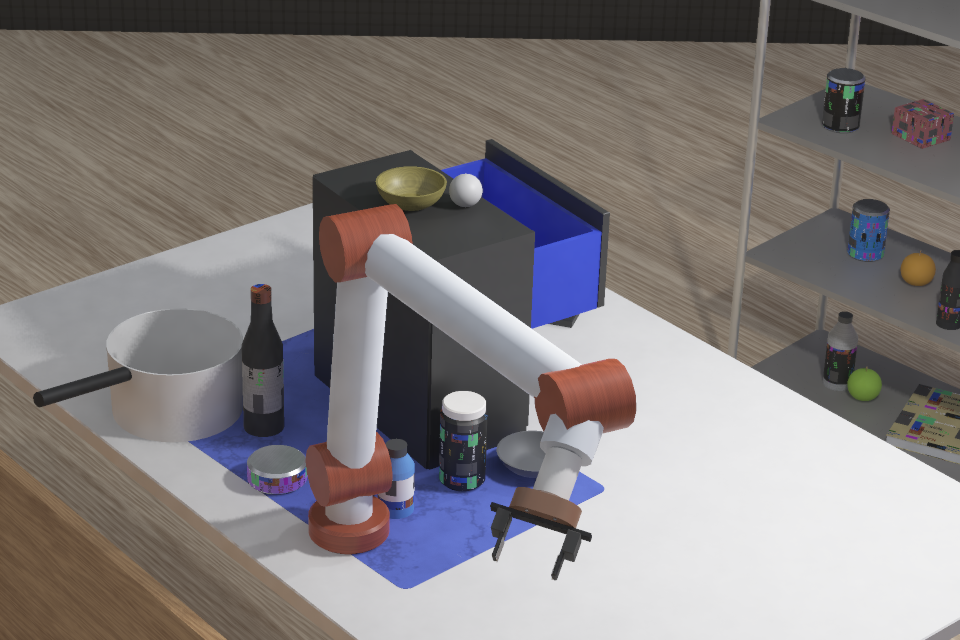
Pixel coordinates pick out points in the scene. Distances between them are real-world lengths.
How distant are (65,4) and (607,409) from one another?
403.9cm

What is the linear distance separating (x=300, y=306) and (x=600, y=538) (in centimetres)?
79.0

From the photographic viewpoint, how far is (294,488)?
3.159m

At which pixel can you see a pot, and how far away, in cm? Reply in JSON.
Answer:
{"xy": [168, 395], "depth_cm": 323.1}

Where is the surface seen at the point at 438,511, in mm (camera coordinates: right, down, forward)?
(-58, 268, 3133)

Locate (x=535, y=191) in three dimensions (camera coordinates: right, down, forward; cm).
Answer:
(8.3, -19.2, 335.5)

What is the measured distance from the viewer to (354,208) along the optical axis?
10.516 ft

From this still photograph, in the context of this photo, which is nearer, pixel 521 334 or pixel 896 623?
pixel 521 334

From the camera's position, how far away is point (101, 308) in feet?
11.877

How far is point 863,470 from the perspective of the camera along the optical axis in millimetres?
3257

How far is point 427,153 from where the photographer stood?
223.49 inches

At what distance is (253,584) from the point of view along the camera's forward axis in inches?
158.95

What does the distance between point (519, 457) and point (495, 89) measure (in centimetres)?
291.4

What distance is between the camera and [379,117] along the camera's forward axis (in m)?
5.865

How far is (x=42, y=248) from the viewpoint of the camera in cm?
516.2

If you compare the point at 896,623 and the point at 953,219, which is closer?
the point at 896,623

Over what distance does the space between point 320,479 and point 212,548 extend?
1181 mm

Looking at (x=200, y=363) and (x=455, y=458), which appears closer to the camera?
(x=455, y=458)

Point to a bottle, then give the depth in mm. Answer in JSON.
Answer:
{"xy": [400, 481], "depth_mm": 3085}
